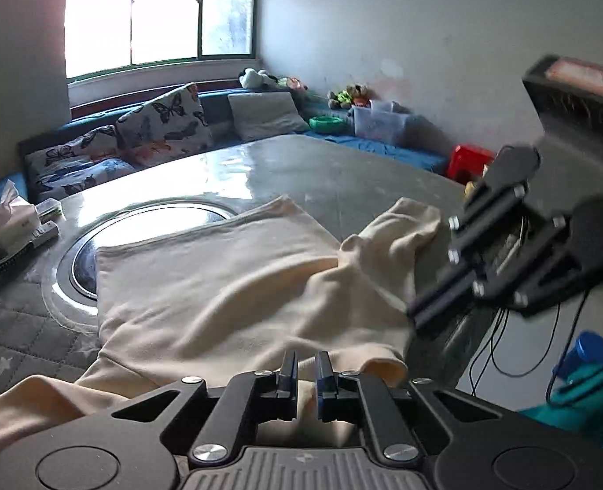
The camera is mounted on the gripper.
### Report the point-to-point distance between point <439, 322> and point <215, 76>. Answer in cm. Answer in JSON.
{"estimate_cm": 327.9}

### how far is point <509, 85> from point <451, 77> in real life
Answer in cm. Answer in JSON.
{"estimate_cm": 42.2}

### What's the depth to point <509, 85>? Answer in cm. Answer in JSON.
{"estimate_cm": 161.3}

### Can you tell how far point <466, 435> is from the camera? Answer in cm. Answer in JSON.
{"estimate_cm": 5.9}

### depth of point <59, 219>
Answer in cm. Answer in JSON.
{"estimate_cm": 46.7}

